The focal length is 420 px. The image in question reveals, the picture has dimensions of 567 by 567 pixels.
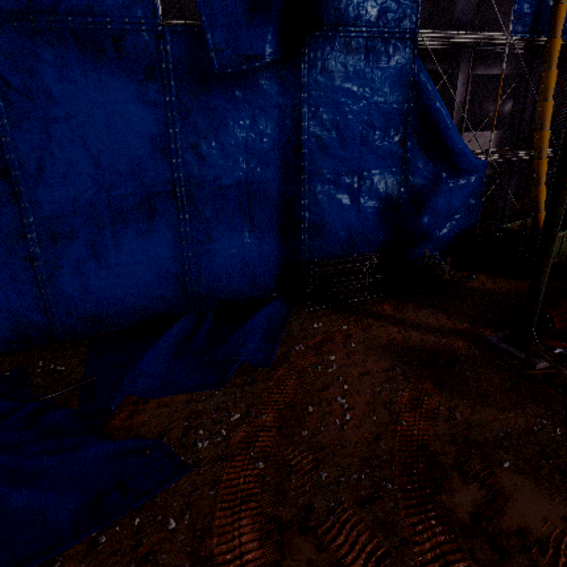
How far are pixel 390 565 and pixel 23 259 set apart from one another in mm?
10769

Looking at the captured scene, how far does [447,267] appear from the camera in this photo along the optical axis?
15.7 metres

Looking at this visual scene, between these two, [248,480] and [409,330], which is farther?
[409,330]

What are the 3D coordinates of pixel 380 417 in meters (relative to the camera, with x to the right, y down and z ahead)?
(2.02, 2.83, 8.89)

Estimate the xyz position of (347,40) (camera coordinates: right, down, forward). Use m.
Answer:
(1.85, -7.12, 12.74)

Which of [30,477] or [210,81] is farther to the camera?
[210,81]

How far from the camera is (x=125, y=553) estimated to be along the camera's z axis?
20.0ft

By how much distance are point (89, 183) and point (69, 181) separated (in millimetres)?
472

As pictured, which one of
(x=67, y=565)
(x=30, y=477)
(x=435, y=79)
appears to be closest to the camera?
(x=67, y=565)

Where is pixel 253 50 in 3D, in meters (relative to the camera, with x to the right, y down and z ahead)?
(-0.80, -6.06, 11.21)

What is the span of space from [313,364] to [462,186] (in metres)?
9.98

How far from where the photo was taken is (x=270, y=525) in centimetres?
655

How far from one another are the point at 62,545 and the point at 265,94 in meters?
11.5

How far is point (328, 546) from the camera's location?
625cm

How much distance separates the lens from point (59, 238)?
36.3 ft

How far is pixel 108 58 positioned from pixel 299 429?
9764 mm

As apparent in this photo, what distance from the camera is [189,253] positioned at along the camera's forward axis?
12762 mm

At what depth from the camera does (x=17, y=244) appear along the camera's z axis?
10681 mm

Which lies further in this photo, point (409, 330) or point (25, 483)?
point (409, 330)

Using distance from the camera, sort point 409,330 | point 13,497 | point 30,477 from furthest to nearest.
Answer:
point 409,330 > point 30,477 > point 13,497

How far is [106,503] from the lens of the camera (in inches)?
269

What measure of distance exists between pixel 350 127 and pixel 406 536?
1146 centimetres

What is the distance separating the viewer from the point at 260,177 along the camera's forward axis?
13.0 meters
